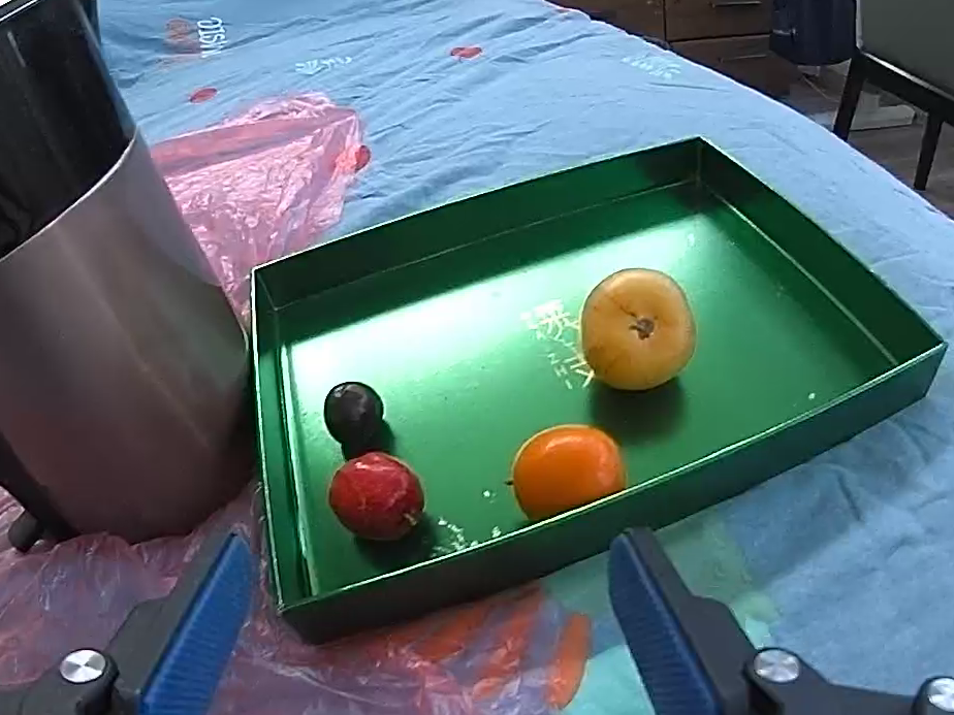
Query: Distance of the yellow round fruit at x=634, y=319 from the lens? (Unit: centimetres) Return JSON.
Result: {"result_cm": 25.4}
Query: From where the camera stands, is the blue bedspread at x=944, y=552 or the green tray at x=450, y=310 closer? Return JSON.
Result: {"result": "blue bedspread"}
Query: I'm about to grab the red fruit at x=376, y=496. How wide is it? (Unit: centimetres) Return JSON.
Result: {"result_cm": 3.6}
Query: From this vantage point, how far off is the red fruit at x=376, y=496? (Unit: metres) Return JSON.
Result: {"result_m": 0.234}
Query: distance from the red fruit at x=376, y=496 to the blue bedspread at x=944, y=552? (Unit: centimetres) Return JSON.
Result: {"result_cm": 22.4}
